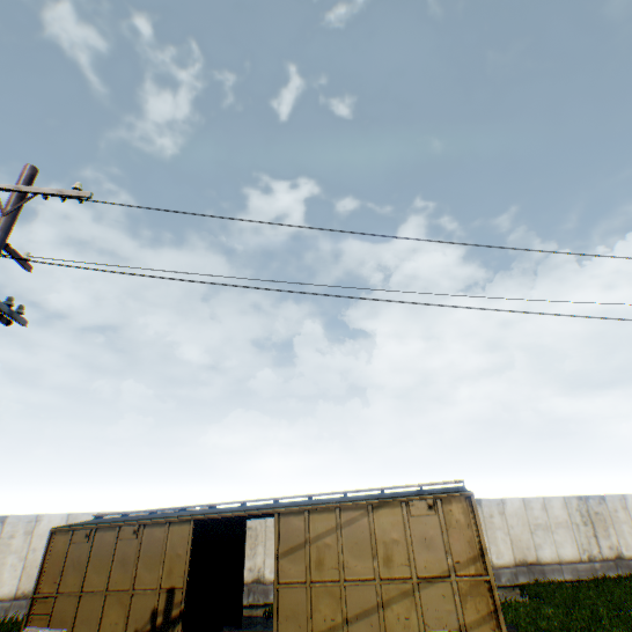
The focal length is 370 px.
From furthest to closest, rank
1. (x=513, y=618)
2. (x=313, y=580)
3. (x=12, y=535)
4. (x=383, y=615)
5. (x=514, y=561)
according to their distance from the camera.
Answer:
(x=514, y=561) → (x=12, y=535) → (x=513, y=618) → (x=313, y=580) → (x=383, y=615)

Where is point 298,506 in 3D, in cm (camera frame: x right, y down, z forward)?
(-44, 509, 1033)

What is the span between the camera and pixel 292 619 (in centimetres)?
926

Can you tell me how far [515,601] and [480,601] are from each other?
8802 millimetres

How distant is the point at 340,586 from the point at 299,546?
134 cm

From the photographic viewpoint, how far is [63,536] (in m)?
12.3

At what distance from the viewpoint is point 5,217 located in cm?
613

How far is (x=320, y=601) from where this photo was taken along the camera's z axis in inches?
364

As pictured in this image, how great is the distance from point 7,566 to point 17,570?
45 cm

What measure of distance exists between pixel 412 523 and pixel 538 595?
12.1 meters

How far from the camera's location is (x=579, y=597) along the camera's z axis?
15.2 metres

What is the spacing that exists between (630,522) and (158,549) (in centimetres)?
2373

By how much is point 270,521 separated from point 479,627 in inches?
465

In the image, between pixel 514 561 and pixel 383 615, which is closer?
pixel 383 615

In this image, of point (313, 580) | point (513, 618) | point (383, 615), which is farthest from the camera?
point (513, 618)

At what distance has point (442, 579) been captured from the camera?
8600 millimetres

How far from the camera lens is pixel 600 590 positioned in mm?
16070

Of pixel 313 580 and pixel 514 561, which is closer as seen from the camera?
pixel 313 580

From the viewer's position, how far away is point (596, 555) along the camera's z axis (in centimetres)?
1927

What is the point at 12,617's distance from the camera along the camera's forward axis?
15.0 m

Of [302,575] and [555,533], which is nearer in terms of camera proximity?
[302,575]

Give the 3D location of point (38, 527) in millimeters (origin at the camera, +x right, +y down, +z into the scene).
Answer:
(-11852, 9000, 16916)

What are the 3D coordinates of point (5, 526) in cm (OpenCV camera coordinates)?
(-1316, 886, 1680)
